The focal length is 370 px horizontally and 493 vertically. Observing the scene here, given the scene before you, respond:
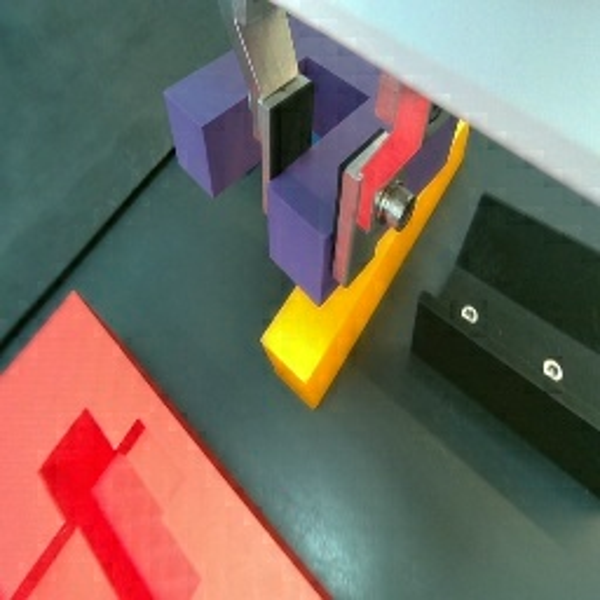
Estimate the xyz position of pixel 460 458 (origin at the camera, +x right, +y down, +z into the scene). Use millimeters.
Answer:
(98, 68, 214)

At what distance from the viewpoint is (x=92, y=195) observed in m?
0.335

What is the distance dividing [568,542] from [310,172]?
194 mm

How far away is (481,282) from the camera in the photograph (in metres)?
0.247

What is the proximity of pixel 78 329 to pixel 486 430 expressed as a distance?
25.7 cm

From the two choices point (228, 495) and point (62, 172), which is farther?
point (62, 172)

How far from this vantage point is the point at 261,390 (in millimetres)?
253

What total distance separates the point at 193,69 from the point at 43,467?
30.4 cm

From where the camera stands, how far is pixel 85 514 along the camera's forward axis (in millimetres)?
211

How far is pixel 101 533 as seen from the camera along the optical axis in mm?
211

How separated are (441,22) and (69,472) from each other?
0.251m

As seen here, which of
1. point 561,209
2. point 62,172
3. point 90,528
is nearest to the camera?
point 90,528

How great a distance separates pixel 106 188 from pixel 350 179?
0.302 metres

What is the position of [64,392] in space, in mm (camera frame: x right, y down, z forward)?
(-136, 40, 217)

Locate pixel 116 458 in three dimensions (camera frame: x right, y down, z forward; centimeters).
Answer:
(-11.9, 7.9, 24.6)

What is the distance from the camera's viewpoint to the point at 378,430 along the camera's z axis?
22.9 centimetres

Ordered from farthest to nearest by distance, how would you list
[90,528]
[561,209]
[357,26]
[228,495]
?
[561,209] > [90,528] > [228,495] > [357,26]

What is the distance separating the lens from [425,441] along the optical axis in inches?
8.68

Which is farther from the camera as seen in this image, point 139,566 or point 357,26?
point 139,566

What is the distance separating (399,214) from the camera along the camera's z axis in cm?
10.9

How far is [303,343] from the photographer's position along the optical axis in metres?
0.220

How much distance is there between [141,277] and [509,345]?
0.281 meters
